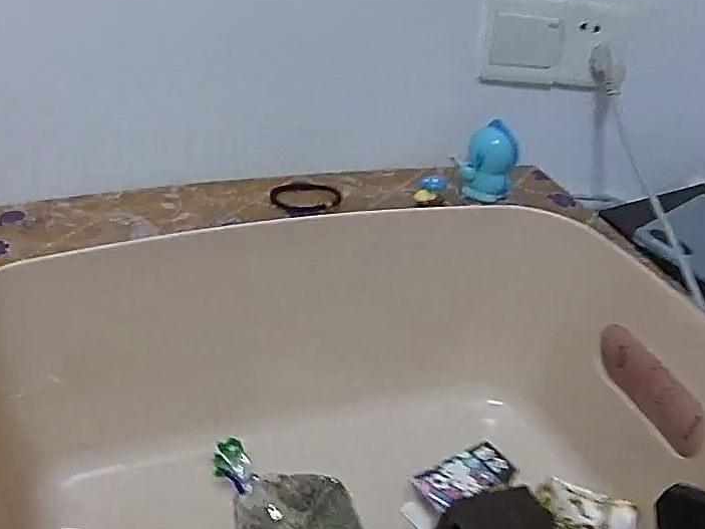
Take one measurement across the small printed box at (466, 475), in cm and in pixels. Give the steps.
Actual size ≈ 5.4 cm
Opposite edges: (405, 515), (501, 453)
Size in the image = √((501 - 405)² + (515 - 453)²) = 114 px
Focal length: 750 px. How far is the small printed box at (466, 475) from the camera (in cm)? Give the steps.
Distance from the camera = focal length × actual size / size in the image = 750 × 5.4 / 114 = 35.5 cm
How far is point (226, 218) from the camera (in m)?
0.59
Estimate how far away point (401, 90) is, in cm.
64.5
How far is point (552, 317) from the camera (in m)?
0.36
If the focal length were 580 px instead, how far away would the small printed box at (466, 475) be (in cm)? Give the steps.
Distance from the camera = focal length × actual size / size in the image = 580 × 5.4 / 114 = 27.5 cm
